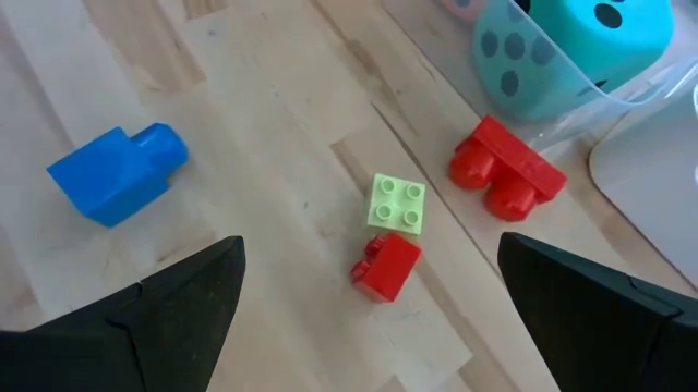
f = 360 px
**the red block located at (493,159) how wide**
1.6 in

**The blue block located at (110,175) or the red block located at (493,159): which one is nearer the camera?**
the blue block

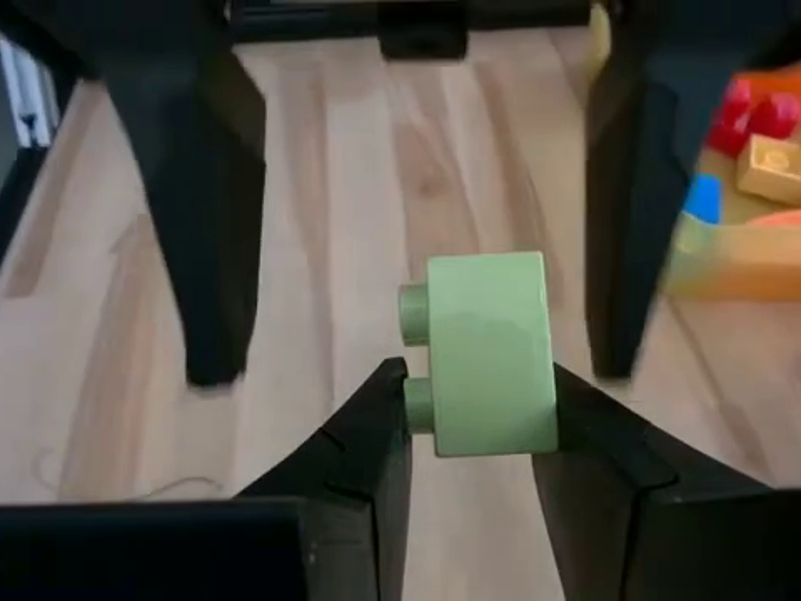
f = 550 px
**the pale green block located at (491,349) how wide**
0.8 in

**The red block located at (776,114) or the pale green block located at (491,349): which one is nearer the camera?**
the pale green block

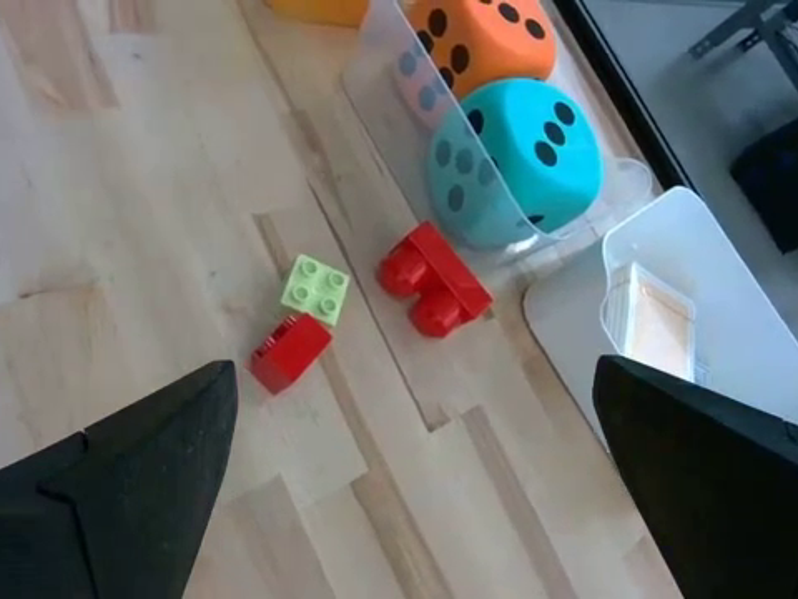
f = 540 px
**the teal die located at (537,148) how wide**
4.2 in

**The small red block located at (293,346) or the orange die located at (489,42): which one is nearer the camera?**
the small red block

